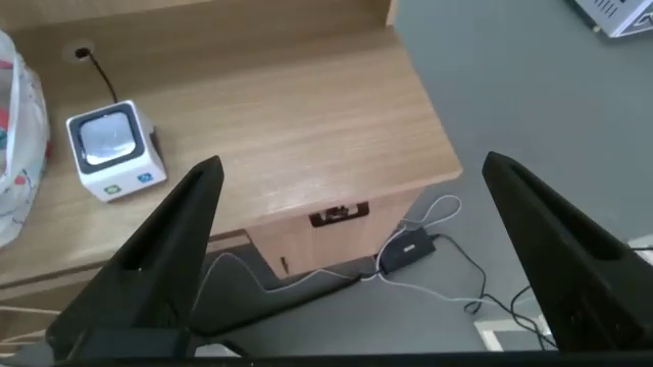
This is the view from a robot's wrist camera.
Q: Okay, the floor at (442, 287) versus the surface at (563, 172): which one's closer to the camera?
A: floor at (442, 287)
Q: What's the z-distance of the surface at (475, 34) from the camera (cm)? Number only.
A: 160.7
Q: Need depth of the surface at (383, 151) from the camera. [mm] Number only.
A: 549
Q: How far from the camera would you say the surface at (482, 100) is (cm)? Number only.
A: 145.3
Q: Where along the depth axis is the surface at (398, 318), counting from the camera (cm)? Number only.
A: 109.7
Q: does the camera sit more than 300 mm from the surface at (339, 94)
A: yes
